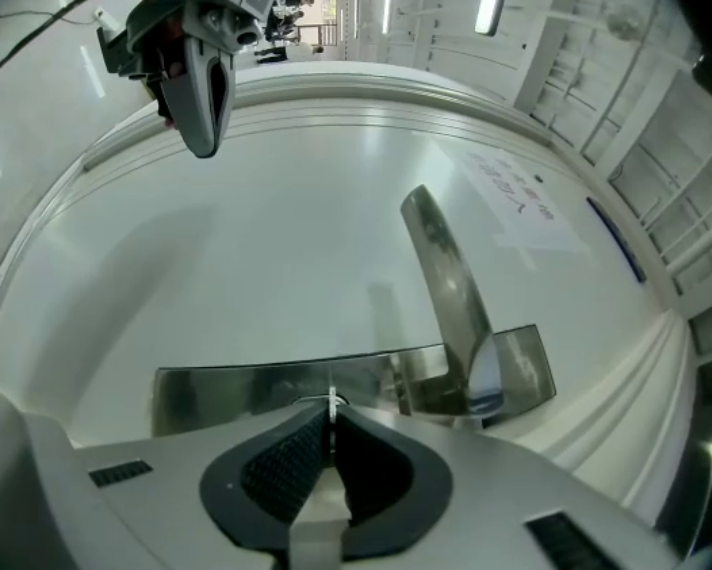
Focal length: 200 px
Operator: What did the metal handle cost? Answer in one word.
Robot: Unknown.
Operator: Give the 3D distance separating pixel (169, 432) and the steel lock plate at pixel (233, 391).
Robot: About 6 cm apart.
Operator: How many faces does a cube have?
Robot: A cube has six faces.
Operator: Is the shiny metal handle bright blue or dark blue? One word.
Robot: Silver.
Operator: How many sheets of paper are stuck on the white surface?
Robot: There is one sheet of paper stuck on it.
